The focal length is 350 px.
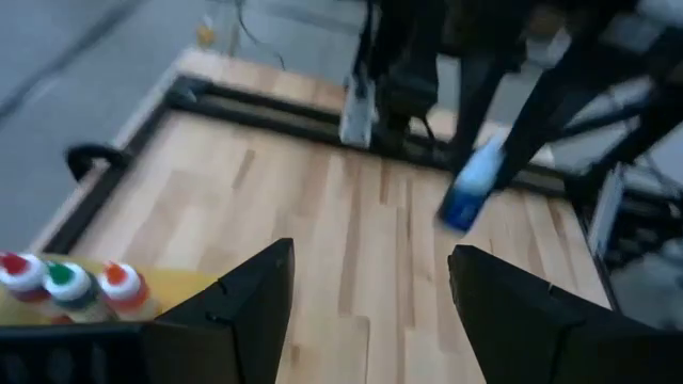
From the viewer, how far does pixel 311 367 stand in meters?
0.38

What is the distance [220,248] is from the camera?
0.44m

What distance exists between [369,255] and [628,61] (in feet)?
1.25

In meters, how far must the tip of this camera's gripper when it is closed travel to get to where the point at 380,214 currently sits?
0.42

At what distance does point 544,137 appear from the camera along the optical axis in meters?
0.15

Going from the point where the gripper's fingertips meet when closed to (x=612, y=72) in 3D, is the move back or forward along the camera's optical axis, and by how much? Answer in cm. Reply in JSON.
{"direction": "forward", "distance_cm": 2.5}

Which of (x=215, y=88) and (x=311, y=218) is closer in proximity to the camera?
(x=311, y=218)

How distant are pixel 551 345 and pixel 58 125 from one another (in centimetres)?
200.9

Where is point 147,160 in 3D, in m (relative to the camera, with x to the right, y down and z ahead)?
(-0.284, -0.050, 0.496)

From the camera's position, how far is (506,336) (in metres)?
0.08

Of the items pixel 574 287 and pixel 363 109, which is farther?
pixel 363 109

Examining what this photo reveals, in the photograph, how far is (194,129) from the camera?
1.810 ft

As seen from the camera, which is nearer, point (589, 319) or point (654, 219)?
point (589, 319)

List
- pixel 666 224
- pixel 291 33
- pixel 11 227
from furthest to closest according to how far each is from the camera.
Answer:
pixel 291 33, pixel 11 227, pixel 666 224

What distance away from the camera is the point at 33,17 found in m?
1.94

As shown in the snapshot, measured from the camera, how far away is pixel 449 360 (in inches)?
16.26

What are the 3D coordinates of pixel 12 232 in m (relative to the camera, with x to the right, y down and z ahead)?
(-1.191, 0.132, 1.227)

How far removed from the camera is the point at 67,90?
166.8cm

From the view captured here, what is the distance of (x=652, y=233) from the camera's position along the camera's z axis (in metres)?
0.65

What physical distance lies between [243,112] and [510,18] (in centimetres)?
50.0

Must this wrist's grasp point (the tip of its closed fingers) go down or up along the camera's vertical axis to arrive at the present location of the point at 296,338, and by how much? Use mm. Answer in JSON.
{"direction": "down", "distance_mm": 144}

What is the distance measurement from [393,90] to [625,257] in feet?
2.04

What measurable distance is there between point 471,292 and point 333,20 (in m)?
2.85

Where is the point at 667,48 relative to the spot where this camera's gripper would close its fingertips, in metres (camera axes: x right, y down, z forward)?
(0.107, -0.072, 0.015)

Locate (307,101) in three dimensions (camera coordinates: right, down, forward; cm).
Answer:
(-6.8, -17.4, 64.3)

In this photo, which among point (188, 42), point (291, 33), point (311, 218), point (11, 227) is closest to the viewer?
point (311, 218)

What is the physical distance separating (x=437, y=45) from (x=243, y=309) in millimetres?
489
